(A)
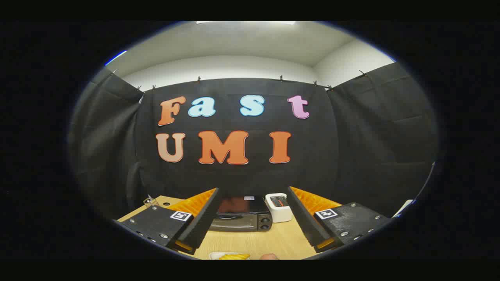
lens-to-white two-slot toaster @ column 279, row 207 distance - 55 centimeters.
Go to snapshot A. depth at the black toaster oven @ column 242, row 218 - 44 centimeters.
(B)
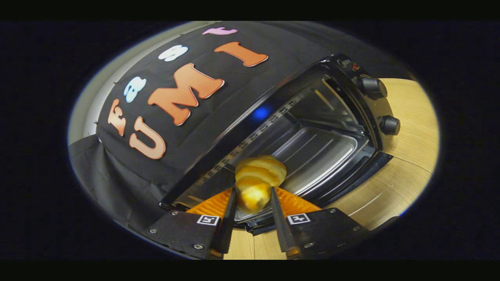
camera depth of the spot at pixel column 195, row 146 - 67 centimeters.
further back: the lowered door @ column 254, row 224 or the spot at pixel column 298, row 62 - The spot at pixel column 298, row 62.
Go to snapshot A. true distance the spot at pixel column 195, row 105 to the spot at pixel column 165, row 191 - 92 centimeters.
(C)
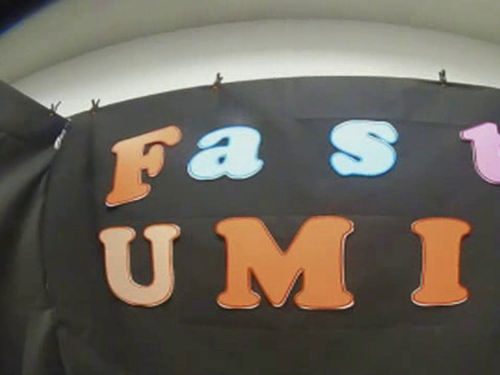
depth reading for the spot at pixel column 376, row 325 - 78 centimeters.
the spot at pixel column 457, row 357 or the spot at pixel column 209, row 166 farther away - The spot at pixel column 209, row 166.
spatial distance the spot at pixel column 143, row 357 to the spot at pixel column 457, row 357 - 96 centimeters.
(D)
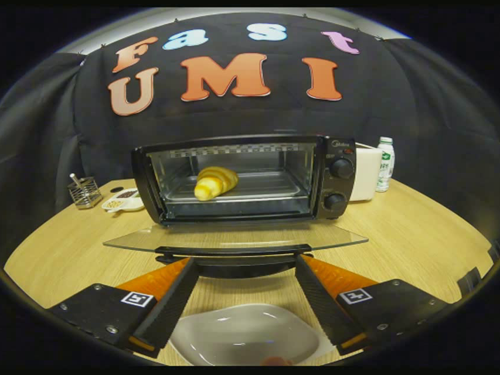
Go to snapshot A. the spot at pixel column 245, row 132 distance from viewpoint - 95 centimeters.
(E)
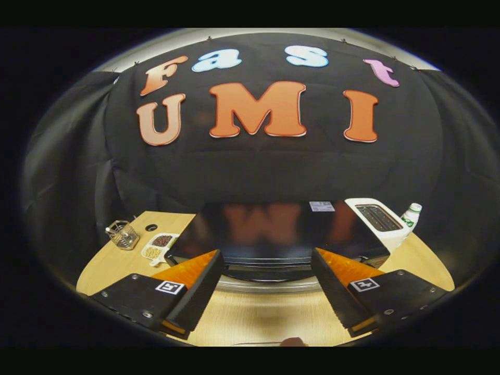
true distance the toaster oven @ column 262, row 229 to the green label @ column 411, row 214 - 43 centimeters.
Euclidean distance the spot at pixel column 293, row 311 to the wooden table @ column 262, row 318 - 7 centimeters.
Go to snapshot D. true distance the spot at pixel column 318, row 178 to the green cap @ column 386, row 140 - 33 centimeters.
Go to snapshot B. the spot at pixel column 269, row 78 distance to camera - 56 centimeters.
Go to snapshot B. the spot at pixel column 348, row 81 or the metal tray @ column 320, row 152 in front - The spot at pixel column 348, row 81.
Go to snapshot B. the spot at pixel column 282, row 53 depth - 50 centimeters.
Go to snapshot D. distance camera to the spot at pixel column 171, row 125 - 77 centimeters.
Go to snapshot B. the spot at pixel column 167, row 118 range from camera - 59 centimeters.
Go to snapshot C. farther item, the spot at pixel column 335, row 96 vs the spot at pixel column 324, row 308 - The spot at pixel column 335, row 96.
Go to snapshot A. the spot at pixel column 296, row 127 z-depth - 98 centimeters.
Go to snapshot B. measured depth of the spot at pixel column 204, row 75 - 52 centimeters.
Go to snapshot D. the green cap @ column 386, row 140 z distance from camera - 42 centimeters.
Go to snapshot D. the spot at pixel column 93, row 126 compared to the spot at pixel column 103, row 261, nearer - The spot at pixel column 103, row 261.
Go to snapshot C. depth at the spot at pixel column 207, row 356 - 87 centimeters.
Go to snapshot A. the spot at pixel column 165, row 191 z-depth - 89 centimeters.
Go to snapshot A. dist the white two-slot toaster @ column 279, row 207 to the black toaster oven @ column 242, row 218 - 20 centimeters.
